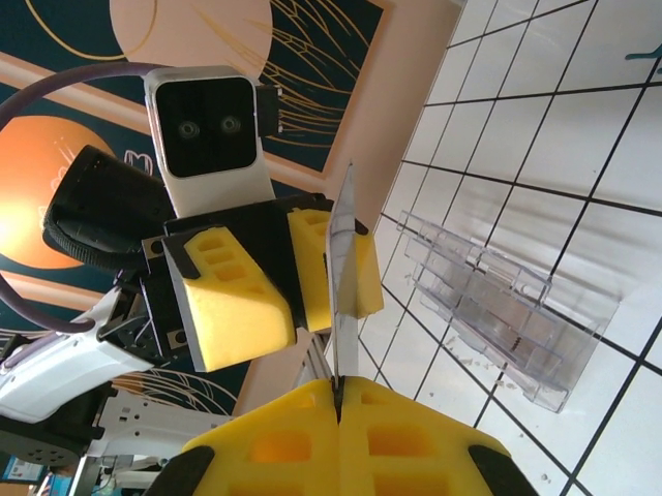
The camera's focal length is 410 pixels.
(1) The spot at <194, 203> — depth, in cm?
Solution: About 19.1 cm.
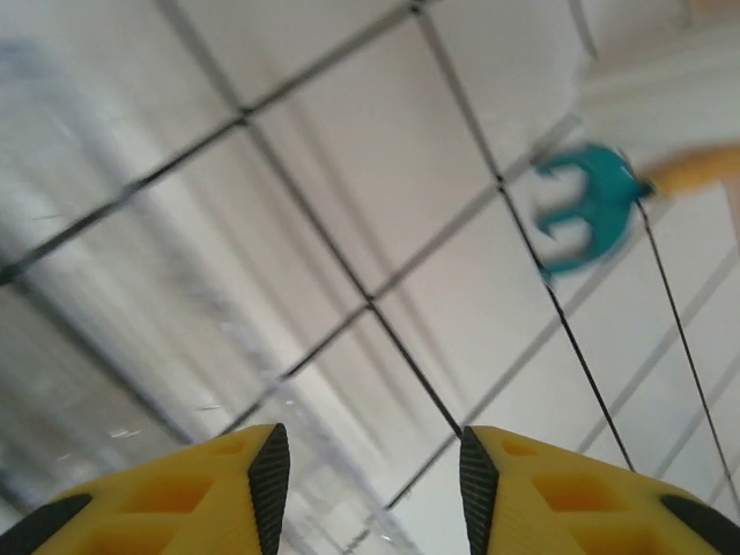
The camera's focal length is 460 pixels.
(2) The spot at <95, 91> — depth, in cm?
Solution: About 15.7 cm.
